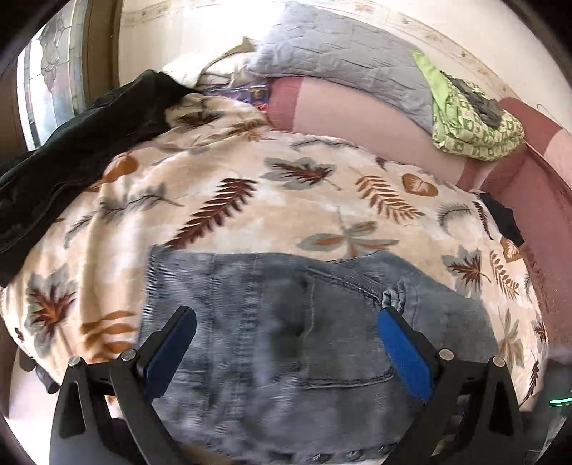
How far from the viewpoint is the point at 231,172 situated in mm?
371

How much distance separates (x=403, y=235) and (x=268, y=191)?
0.243 m

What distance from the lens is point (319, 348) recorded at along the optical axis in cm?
17.2

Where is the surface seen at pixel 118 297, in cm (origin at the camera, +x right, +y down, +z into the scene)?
(-17.8, 5.6, 18.2)

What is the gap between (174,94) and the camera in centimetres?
50.9

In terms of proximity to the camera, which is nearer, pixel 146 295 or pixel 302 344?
pixel 302 344

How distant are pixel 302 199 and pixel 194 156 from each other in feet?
0.682

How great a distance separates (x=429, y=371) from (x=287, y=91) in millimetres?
709

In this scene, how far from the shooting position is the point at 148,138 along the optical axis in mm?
404

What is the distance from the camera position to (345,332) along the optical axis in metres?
0.193

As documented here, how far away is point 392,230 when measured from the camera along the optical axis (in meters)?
0.347

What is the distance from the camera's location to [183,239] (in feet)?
0.842

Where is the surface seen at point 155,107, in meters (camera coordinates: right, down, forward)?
(-0.356, -0.379, 0.436)

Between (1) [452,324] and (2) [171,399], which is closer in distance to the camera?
(2) [171,399]

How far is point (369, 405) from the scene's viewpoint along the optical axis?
156 millimetres

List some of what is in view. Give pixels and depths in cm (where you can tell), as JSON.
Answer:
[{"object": "window", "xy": [50, 89]}, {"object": "back pocket", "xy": [343, 329], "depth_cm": 19.3}, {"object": "grey quilted pillow", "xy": [343, 60], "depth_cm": 44.1}, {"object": "green patterned cloth", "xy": [475, 125]}, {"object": "cream blanket", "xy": [250, 179], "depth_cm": 36.7}, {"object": "black garment", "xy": [71, 150]}]

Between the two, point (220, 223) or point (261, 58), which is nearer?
point (220, 223)

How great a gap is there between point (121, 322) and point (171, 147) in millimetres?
377
